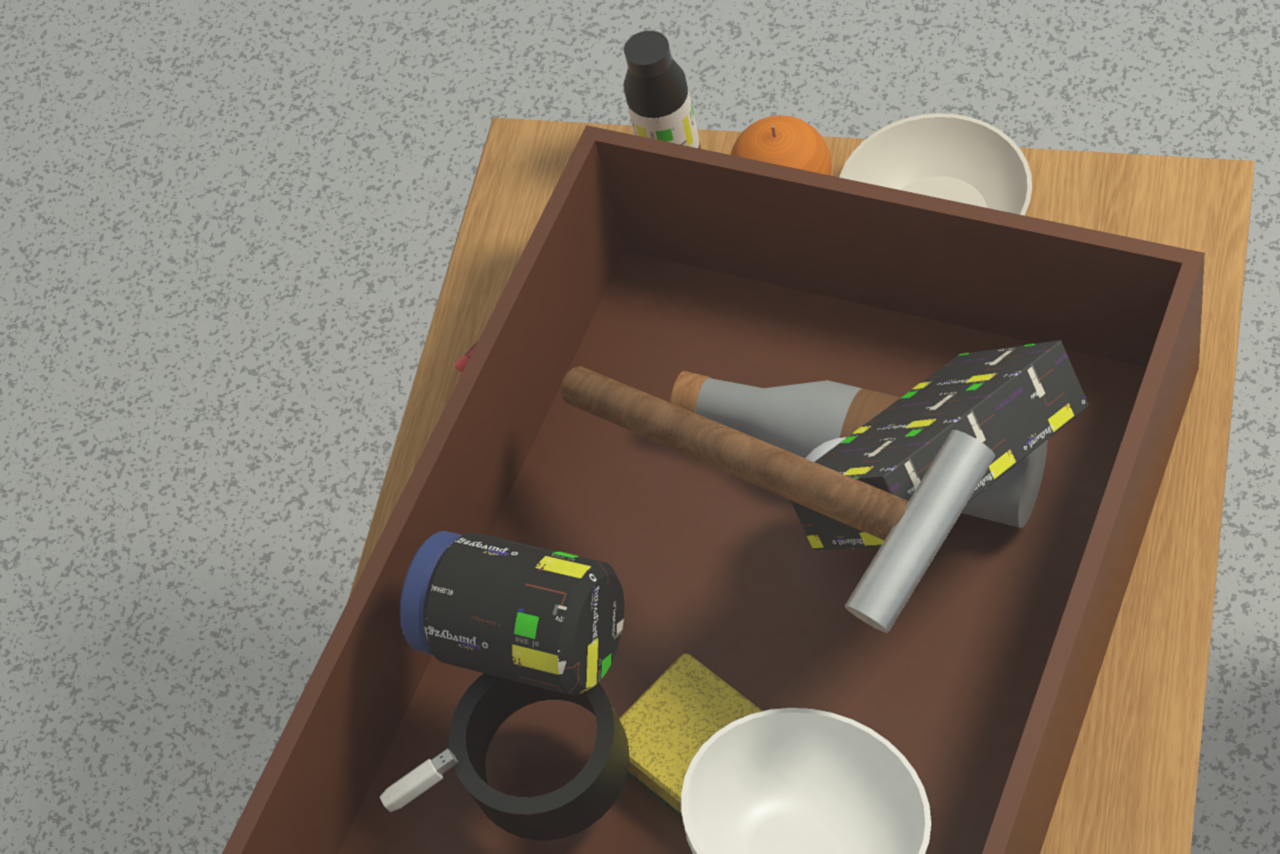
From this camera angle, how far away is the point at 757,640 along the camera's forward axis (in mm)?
1498

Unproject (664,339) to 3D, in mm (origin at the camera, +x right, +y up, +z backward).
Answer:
(16, 58, -1632)

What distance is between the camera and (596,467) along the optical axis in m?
1.585

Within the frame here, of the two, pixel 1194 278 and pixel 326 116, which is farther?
pixel 326 116

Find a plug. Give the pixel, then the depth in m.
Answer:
[417, 781], 1.392 m

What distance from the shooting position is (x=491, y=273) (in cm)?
168.9

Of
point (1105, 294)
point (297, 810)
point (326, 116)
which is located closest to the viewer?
point (297, 810)

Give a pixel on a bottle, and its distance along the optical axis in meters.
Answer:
(658, 91), 1.636 meters

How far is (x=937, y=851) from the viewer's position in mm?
1405

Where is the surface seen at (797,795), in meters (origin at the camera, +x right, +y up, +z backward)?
(0.086, -0.202, -1.357)

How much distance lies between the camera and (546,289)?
5.128ft

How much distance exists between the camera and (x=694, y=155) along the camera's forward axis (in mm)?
1561

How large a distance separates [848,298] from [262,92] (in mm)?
1293

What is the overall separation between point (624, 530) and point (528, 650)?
215 millimetres

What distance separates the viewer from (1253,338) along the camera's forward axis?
2.372m

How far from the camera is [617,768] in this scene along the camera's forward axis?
55.44 inches

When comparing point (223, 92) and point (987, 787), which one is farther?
point (223, 92)

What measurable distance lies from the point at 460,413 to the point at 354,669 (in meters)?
0.168

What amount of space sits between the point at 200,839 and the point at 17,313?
0.677m
